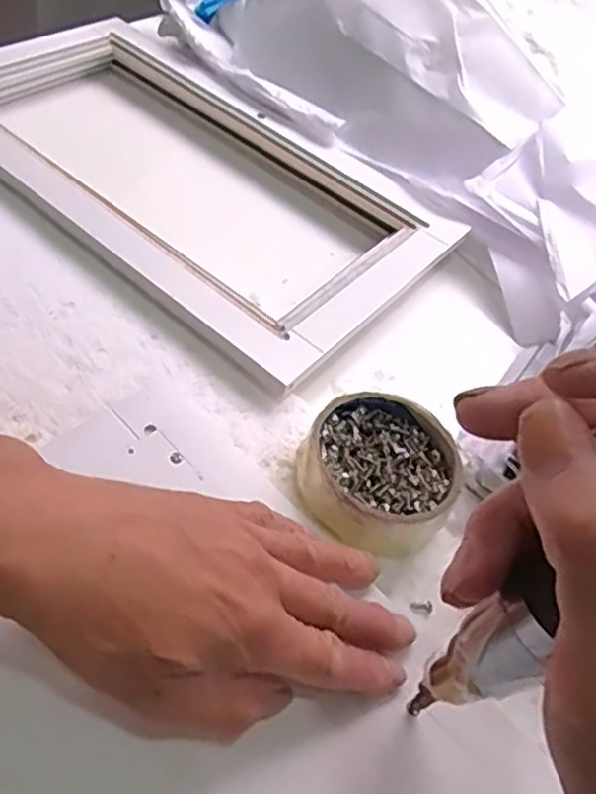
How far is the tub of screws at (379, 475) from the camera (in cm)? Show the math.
Edges: (294, 475), (463, 476)
Real size ≈ 9.4 cm
Size in pixels = √((463 − 294)² + (476 − 475)²) = 169 px
Focal length ≈ 690 px
Depth = focal length × real size ÷ size in pixels = 690 × 9.4 ÷ 169 = 38.4 cm
